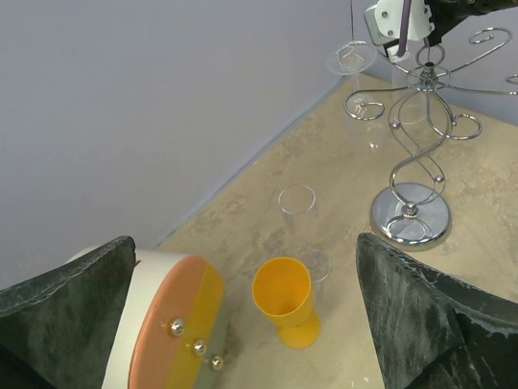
Q: Report fingertip-to-orange cup range. A rough figure will do.
A: Approx. 44 centimeters.
